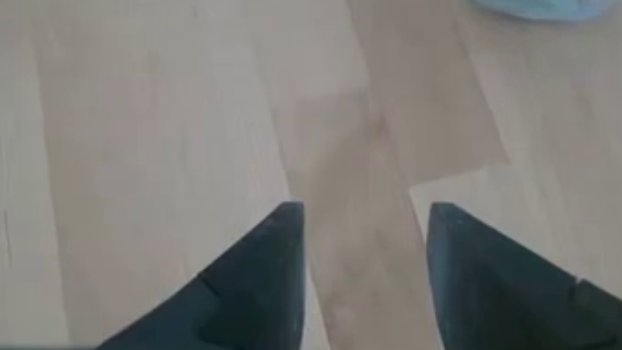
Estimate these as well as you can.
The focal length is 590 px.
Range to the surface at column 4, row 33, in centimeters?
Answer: 25.4 cm
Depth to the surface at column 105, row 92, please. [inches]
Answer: 9.8 in
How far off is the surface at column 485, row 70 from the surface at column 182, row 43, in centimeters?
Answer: 13.6 cm
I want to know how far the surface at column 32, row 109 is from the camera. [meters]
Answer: 0.245 m
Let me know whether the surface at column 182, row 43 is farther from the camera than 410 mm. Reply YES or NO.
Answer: NO
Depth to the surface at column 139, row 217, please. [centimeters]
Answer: 23.5 cm
